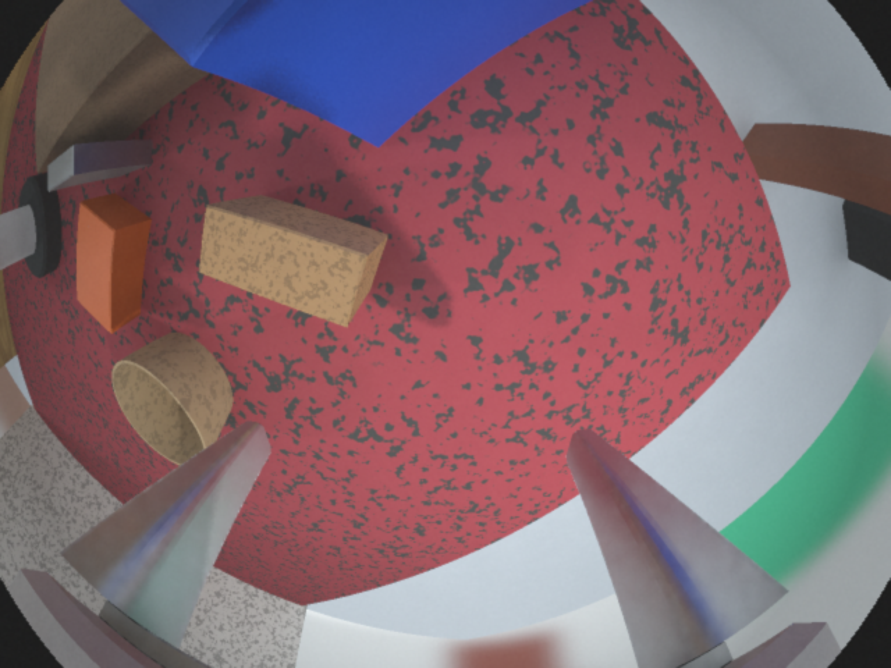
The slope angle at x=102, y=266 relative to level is 0 deg.
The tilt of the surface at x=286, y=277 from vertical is 90 deg.
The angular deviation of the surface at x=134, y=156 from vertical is 0 deg.
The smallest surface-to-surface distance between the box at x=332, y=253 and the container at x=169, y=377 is 69 mm.
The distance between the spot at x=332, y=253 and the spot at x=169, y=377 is 116 mm.
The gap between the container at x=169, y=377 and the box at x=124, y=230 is 20 mm.
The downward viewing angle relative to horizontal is 63 deg.
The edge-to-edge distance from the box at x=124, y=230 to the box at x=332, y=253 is 75 mm.
